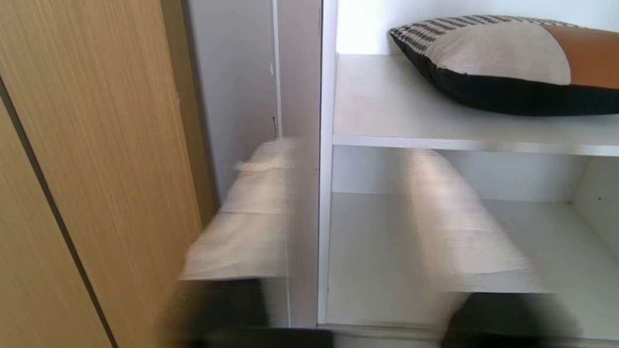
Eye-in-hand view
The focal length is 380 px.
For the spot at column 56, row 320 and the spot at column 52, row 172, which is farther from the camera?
spot at column 56, row 320

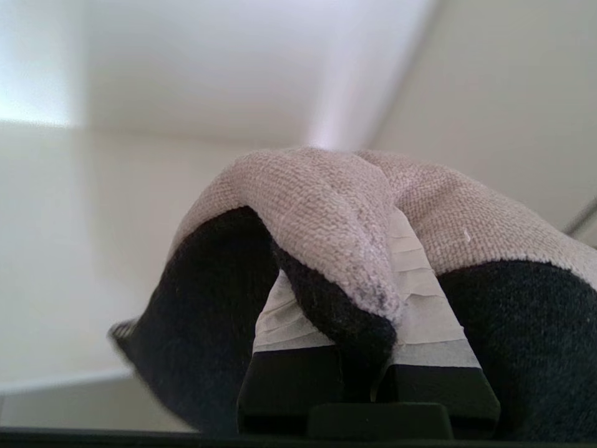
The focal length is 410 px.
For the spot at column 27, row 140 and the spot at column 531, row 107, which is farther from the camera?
spot at column 27, row 140

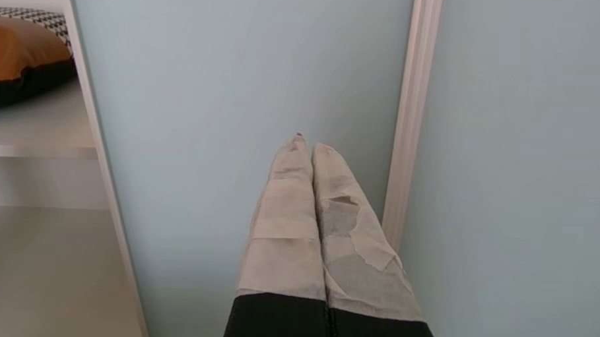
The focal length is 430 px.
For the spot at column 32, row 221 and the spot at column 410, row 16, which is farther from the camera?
spot at column 32, row 221

